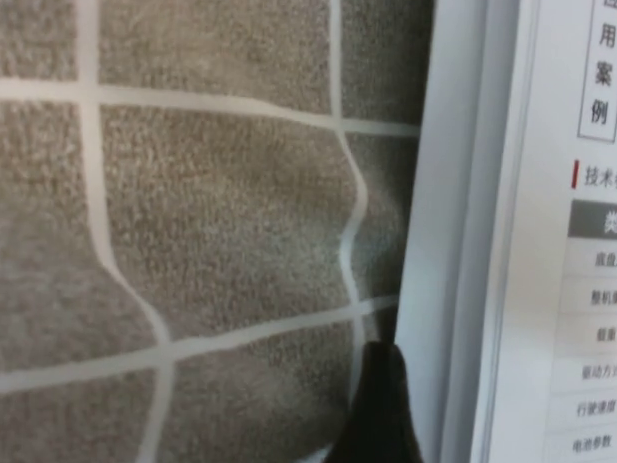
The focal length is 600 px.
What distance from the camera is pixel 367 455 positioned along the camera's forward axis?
0.076 metres

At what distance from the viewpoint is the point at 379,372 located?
0.099 meters

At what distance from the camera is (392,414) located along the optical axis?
0.086m

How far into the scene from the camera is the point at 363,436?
0.263ft

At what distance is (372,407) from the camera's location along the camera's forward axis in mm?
87

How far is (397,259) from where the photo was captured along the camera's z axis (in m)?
0.121

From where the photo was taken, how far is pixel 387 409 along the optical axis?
3.42 inches

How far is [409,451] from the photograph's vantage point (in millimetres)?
77
